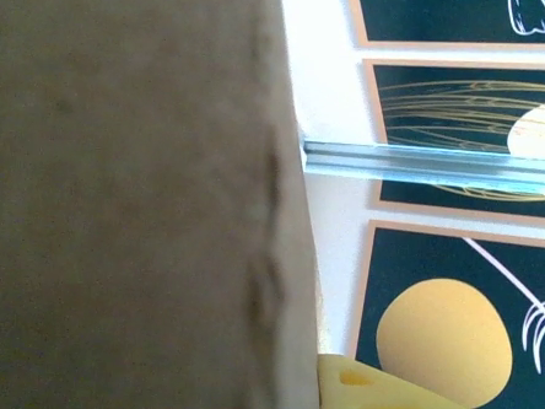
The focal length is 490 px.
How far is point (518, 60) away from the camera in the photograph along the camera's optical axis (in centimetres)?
47.4

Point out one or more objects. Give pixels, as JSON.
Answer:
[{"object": "cardboard", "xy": [91, 200]}]

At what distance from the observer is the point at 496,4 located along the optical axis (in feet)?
1.341

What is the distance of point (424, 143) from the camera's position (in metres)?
0.694

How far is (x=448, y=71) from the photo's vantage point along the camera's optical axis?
0.518 m

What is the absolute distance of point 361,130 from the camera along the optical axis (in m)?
0.703

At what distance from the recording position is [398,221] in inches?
28.63

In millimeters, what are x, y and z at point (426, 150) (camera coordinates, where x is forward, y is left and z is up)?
(709, -229, 80)

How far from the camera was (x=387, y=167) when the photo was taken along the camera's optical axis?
740 millimetres

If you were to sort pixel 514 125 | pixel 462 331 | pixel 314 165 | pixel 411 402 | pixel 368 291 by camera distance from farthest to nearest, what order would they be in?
1. pixel 314 165
2. pixel 368 291
3. pixel 462 331
4. pixel 514 125
5. pixel 411 402

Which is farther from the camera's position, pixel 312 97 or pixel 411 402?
pixel 312 97

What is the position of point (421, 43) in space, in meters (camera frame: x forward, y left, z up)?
(0.482, -0.151, 0.163)

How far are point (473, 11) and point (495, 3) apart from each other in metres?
0.020

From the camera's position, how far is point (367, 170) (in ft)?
2.466

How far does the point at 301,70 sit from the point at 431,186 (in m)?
0.286

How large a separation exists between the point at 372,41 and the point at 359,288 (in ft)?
1.195

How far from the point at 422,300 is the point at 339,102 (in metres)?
0.302

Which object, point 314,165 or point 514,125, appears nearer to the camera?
point 514,125
